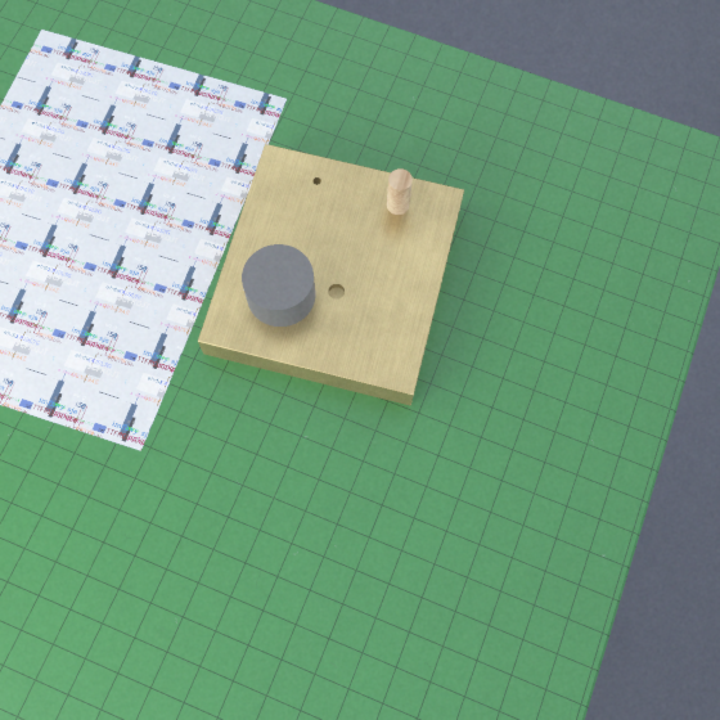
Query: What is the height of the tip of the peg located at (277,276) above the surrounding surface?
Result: 1.2 in.
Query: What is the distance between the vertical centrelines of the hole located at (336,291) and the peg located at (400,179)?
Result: 3.2 in.
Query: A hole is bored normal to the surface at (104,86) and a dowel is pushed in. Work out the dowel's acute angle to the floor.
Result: 90 degrees.
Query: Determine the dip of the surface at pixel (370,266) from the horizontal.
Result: 0 degrees.
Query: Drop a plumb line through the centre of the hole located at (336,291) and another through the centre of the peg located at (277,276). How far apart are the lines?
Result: 1.5 in.
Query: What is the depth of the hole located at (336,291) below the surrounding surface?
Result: 0.2 in.
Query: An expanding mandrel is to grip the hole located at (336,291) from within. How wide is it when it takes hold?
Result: 0.5 in.
